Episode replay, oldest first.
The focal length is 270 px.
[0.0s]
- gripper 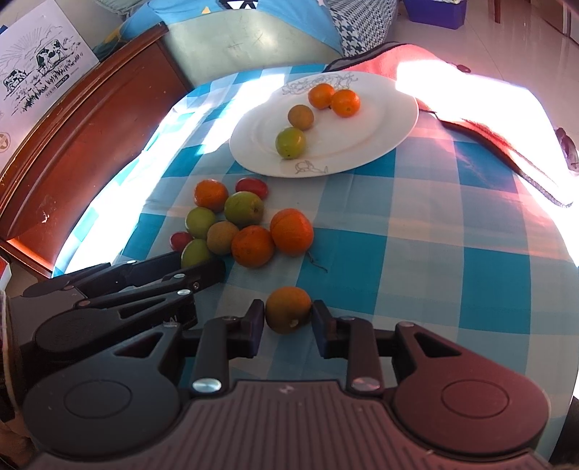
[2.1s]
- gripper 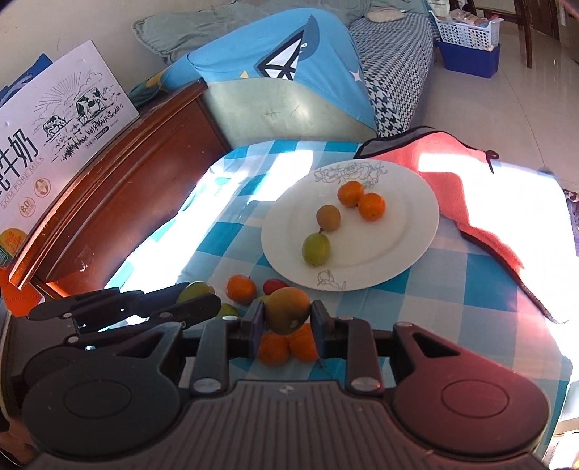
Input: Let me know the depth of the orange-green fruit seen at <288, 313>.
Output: About 13.2cm.
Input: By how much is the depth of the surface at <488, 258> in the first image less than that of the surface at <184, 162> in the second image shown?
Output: 32.6cm.
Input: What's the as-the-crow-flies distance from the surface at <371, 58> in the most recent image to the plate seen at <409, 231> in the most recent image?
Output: About 55.1cm.
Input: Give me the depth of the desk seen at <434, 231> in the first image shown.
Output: About 17.0cm.
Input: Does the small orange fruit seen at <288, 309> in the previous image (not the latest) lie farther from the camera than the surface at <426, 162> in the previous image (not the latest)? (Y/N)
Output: N.
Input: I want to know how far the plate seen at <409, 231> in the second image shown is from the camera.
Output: About 25.1cm.
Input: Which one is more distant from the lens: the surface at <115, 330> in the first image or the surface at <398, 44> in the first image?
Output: The surface at <398, 44> in the first image.
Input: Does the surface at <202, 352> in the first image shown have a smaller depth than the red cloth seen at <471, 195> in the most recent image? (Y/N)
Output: Y.
